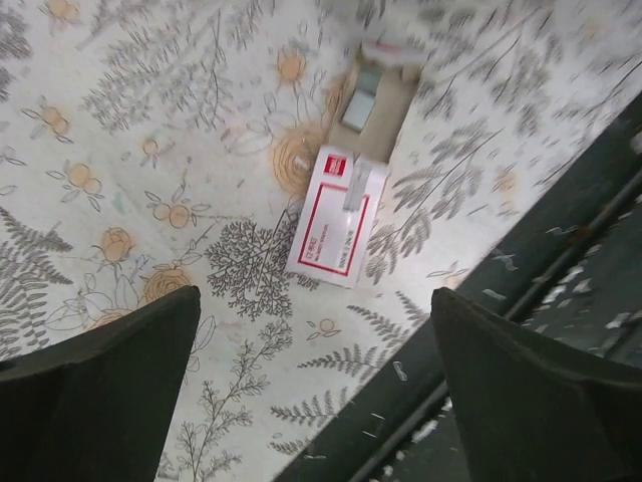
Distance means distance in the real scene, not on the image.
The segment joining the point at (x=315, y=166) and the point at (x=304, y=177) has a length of 1.6 cm.
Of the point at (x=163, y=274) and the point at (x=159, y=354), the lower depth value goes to the point at (x=159, y=354).
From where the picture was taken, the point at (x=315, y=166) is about 20.3 cm away.
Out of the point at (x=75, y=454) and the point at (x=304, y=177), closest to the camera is the point at (x=75, y=454).
